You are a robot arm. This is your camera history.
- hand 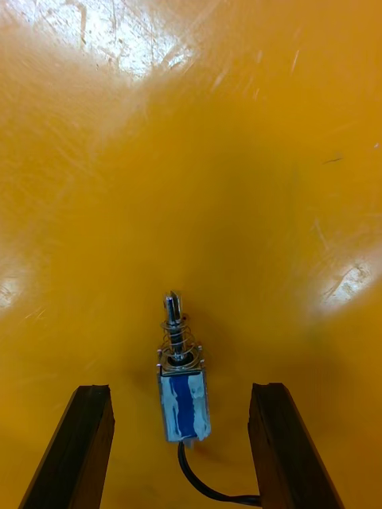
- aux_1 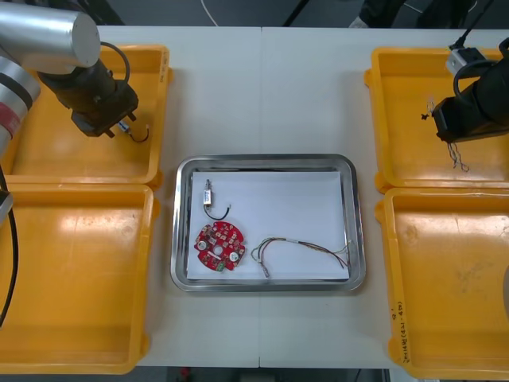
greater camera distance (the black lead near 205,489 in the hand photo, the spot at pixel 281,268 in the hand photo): The black lead near 205,489 in the hand photo
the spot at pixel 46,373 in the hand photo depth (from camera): 11.5 cm
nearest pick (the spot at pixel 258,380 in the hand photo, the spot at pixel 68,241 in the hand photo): The spot at pixel 68,241 in the hand photo
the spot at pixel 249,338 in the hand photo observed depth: 11.3 cm
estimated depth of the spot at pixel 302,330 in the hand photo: 11.3 cm
